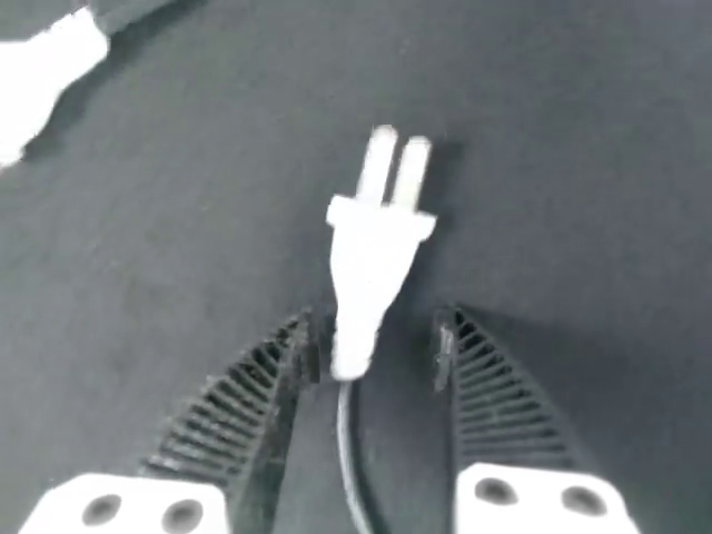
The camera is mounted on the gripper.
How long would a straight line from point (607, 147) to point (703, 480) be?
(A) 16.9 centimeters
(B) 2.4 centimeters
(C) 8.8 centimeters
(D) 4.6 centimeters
(C)
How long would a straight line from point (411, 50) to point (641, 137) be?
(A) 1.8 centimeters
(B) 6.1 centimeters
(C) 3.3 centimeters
(B)
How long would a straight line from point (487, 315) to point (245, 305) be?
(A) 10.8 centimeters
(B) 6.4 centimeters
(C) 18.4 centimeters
(B)
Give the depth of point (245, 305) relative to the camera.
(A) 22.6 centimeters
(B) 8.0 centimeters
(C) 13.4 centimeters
(C)
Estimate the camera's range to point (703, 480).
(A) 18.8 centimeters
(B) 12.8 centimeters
(B)
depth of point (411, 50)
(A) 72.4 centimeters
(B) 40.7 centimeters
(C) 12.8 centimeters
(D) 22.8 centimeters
(C)
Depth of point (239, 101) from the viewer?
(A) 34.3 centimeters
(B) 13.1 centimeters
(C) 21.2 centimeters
(B)
